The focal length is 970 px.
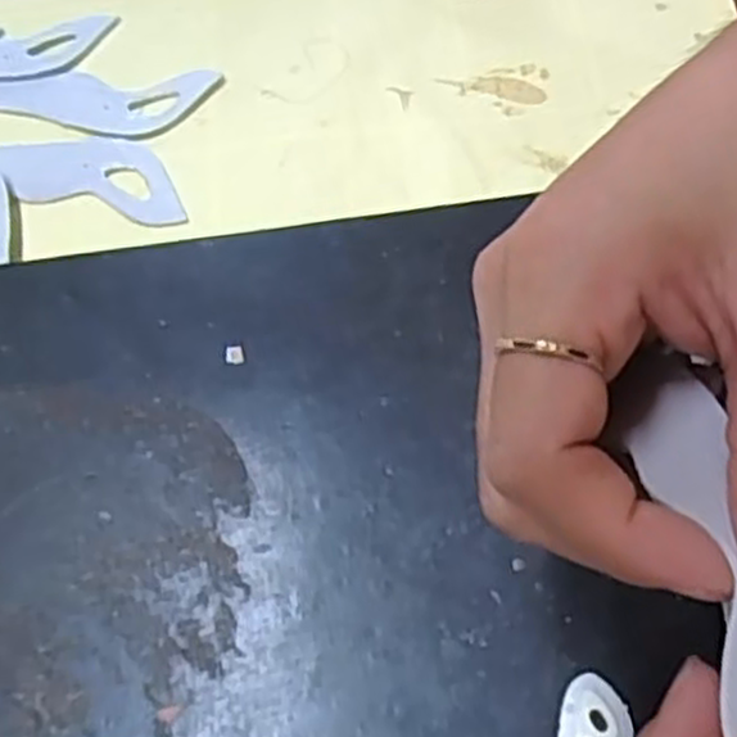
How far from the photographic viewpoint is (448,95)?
0.361m

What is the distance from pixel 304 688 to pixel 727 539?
0.120m

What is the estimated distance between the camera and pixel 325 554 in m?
0.260

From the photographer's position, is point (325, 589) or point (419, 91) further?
point (419, 91)

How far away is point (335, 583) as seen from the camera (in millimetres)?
255

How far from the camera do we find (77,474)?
274 mm

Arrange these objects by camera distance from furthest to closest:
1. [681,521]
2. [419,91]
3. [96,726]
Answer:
1. [419,91]
2. [96,726]
3. [681,521]

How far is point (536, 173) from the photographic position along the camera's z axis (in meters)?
0.344

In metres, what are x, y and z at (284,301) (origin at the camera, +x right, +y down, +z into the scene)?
(-0.025, -0.021, 0.297)

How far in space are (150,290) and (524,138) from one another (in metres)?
0.145

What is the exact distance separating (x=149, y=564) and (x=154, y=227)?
0.130 m

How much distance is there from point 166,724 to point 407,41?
258mm

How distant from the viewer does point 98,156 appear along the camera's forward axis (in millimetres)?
355

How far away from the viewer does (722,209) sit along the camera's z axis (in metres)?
0.173

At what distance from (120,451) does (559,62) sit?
217mm

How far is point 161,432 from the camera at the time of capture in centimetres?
27.8

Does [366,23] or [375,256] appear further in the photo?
[366,23]

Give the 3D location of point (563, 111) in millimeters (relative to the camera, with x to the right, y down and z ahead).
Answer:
(72, -96, 353)

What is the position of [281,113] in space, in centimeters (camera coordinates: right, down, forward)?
(-3.2, -9.5, 36.4)

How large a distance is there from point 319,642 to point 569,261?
0.425 feet

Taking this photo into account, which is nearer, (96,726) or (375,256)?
(96,726)

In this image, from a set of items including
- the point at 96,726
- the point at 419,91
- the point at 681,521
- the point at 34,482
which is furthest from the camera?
the point at 419,91

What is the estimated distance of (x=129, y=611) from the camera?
0.842 feet
